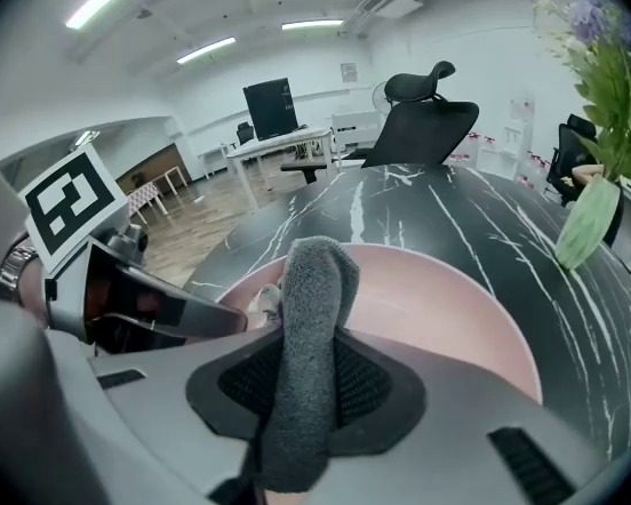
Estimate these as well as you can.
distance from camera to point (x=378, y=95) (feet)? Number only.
9.5
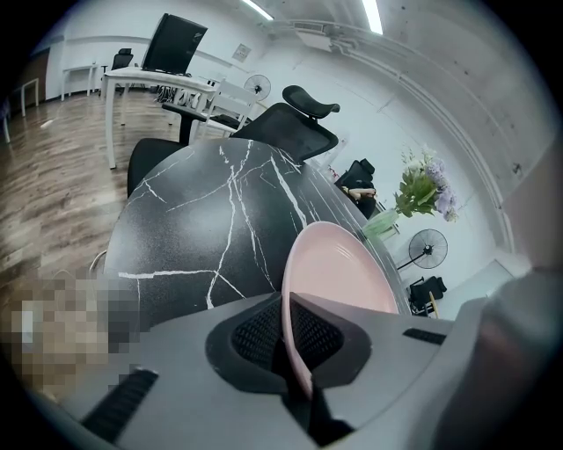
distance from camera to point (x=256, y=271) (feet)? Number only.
0.4
